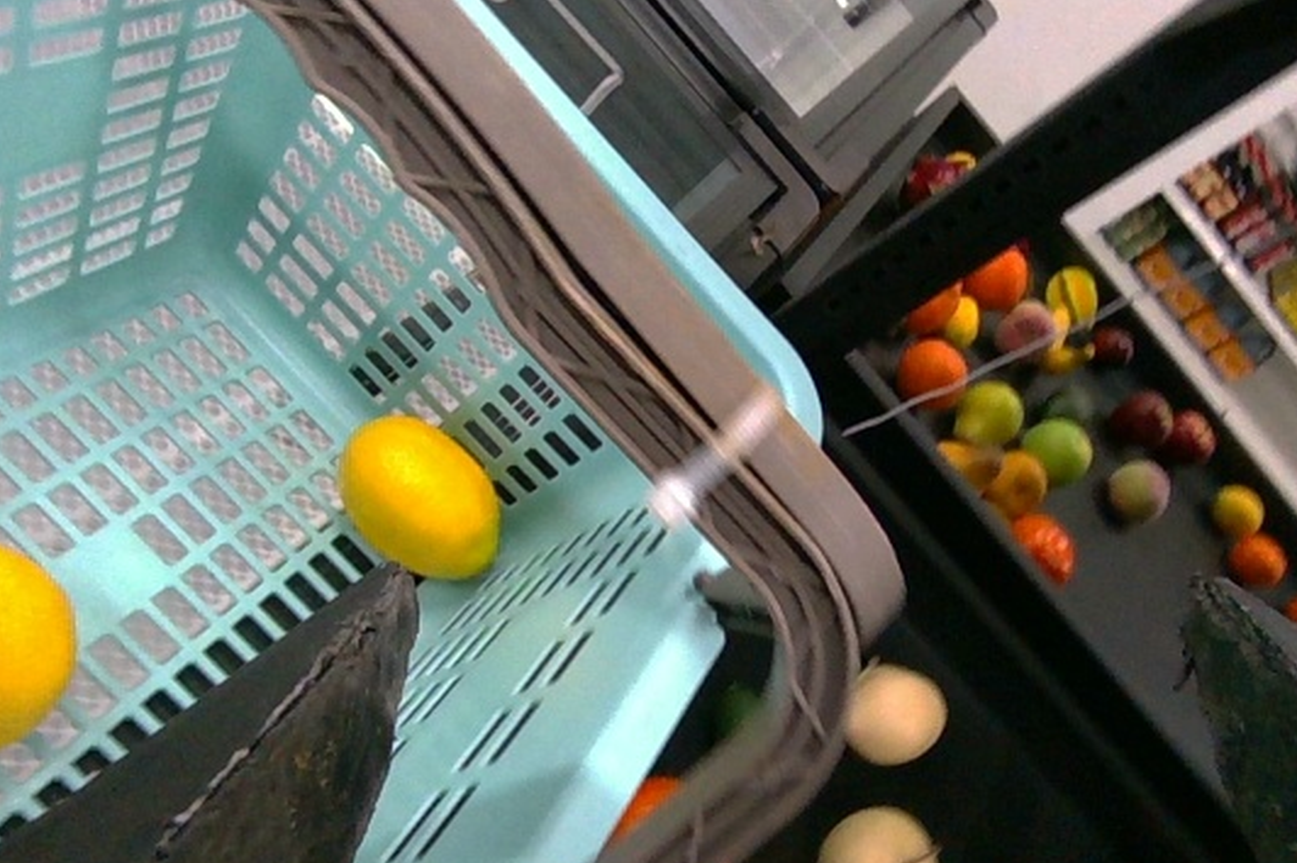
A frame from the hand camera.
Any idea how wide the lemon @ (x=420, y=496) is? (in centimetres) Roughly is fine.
6 centimetres

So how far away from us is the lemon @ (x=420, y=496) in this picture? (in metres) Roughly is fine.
0.41 metres

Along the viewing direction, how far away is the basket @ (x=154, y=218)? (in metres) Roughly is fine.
0.41 metres

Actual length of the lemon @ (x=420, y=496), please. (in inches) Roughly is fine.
3 inches

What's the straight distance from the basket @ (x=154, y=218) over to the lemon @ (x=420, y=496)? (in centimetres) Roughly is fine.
16 centimetres

